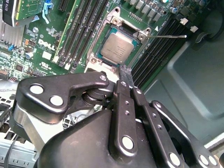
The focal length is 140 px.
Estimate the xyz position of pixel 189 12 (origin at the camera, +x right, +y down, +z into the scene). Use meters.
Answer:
(0.111, -0.102, 0.196)

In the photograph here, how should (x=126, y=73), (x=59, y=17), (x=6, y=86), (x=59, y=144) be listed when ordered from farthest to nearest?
(x=6, y=86) > (x=59, y=17) > (x=126, y=73) > (x=59, y=144)

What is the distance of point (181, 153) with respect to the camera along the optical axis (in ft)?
0.304

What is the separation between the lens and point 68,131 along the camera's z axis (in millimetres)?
61

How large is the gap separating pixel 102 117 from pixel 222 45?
178 mm

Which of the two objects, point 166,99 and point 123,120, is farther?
point 166,99

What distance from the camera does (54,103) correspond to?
0.067 m

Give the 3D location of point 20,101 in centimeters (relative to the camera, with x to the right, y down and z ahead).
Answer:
(-4.3, 0.9, 6.5)

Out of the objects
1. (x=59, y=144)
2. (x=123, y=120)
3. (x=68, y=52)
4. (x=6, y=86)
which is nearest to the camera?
(x=59, y=144)

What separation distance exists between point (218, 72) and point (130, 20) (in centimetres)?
13.1

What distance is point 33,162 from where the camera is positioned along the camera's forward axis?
25.9 cm

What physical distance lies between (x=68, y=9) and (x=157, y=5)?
0.408 feet

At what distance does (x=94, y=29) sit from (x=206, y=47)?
0.160 m

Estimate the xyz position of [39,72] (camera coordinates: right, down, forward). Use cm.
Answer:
(-12.8, -1.9, 24.5)

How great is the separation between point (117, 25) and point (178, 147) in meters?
0.171

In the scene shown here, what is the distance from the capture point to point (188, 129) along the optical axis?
15.7 cm

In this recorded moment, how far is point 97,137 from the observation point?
6.5 cm

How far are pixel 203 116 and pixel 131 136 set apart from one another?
12.3 centimetres

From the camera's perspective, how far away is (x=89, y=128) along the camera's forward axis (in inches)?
2.66

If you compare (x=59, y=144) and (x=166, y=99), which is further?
(x=166, y=99)

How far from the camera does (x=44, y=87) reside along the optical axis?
0.073 meters

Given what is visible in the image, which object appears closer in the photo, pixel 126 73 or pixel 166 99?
pixel 126 73

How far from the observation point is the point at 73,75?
0.096 meters
